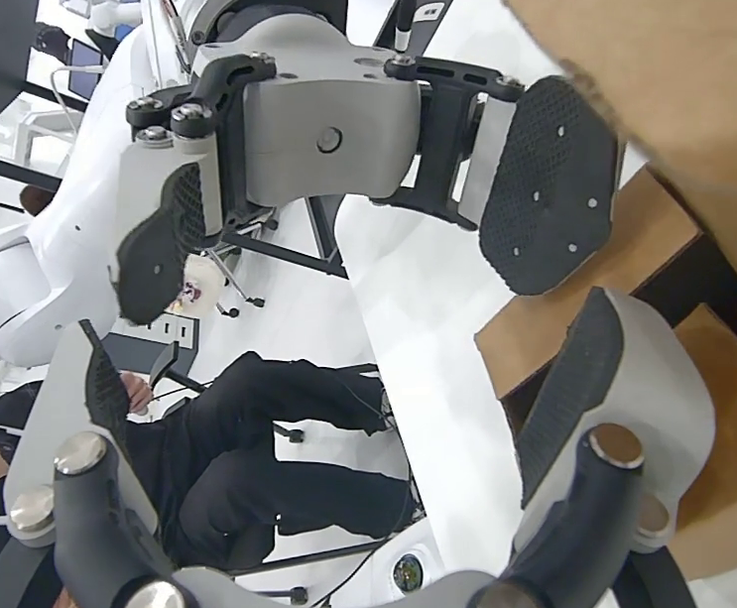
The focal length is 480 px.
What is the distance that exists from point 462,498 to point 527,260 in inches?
6.78

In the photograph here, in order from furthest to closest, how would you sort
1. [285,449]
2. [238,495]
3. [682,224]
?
[285,449] > [238,495] > [682,224]

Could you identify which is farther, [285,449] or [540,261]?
[285,449]

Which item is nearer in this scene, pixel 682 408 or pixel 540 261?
pixel 682 408

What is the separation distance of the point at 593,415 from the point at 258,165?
10.9 cm

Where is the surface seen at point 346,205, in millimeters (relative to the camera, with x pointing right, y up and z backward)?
(-26, 91, -480)

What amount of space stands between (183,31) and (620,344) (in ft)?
0.706

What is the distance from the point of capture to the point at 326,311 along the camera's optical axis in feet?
5.451

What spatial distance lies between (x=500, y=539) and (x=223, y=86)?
0.235 m

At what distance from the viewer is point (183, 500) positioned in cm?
95.9

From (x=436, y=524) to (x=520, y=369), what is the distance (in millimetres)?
170

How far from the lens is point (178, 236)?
101mm

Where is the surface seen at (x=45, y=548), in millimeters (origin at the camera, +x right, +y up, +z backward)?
(-49, -38, -73)

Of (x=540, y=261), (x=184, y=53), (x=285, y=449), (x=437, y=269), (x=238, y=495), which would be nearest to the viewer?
(x=540, y=261)

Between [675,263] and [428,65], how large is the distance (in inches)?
3.48

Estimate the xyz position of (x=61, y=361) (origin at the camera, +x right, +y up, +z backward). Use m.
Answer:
(-0.063, -0.013, -0.097)

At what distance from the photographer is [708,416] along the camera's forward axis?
0.079 metres

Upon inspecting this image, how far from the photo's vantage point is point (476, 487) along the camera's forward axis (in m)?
0.265

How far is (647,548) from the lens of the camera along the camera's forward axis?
79 millimetres

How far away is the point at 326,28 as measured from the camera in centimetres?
16.7

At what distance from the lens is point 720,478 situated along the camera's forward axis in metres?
0.116

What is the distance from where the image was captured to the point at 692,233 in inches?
4.44

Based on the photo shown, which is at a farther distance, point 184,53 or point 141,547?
point 184,53
